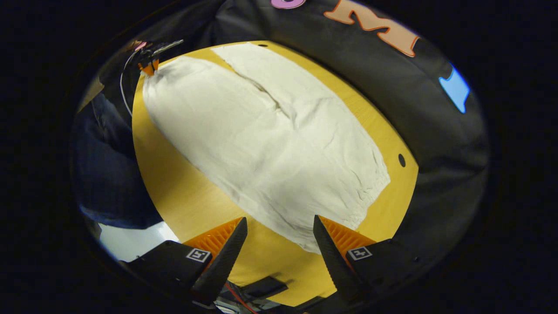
Operator: I want to know how far the spot at [277, 191] is from the camera.
Robot: 205 mm.
Operator: Along the viewing direction, how far away is the spot at [305, 164]?
Robot: 236 mm.
Operator: What is the distance between the spot at [311, 235] and the spot at [257, 180], measured point to point?
Robot: 130 mm.
Operator: i need the depth for the spot at [356, 166]
Robot: 269 mm.
